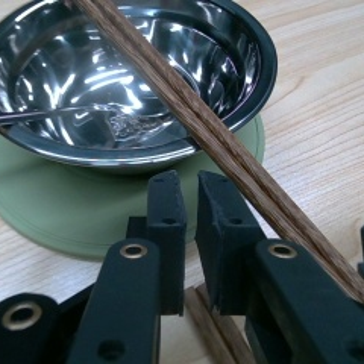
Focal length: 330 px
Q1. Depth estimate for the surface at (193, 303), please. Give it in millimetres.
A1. 133 millimetres, roughly.

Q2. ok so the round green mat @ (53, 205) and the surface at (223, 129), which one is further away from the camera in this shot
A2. The farther one is the round green mat @ (53, 205).

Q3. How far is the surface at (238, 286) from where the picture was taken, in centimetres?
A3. Somewhere near 7.3 centimetres.

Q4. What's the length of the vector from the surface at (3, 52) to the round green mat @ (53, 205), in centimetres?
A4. Just about 7.8 centimetres.

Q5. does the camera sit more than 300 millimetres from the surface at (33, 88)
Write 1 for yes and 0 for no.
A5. 0

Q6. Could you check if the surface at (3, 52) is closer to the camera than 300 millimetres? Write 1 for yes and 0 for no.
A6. 1

